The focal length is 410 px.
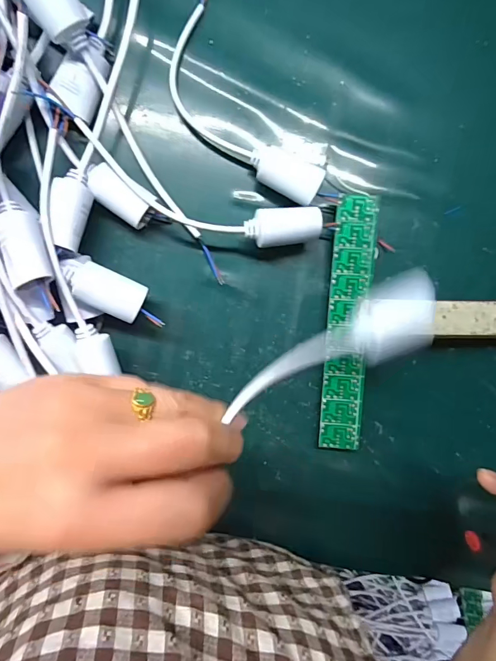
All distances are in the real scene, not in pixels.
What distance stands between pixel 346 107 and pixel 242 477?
29.3cm

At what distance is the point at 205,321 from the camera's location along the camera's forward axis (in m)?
0.314

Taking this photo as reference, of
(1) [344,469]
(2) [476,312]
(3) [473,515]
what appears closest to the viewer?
(3) [473,515]

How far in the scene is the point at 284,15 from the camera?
297mm

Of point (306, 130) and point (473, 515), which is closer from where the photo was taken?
point (473, 515)

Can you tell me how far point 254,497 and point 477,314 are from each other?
8.69 inches

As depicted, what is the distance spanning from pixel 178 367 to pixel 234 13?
26.1 cm

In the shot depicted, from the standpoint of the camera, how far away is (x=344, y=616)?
233mm

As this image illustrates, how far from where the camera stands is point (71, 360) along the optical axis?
267mm

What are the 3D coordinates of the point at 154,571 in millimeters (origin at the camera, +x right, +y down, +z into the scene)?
(-48, 123, 209)

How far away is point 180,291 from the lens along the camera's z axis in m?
0.309

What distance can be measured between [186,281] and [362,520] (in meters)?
0.245

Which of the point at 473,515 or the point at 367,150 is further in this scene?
the point at 367,150

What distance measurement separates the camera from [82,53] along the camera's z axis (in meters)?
0.258

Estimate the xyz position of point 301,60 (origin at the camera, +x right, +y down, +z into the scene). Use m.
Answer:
(0.039, -0.198, 0.299)

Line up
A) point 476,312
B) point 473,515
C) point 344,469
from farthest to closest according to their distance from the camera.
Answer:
point 344,469, point 476,312, point 473,515

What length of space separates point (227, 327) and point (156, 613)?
0.186 meters

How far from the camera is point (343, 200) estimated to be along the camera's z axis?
29.7cm

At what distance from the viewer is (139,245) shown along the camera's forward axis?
0.303 m

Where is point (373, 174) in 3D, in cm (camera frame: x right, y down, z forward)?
(9.6, -11.9, 31.0)

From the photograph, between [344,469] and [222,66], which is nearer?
[222,66]

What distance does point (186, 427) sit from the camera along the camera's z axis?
15.4cm

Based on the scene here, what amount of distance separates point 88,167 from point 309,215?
152 mm
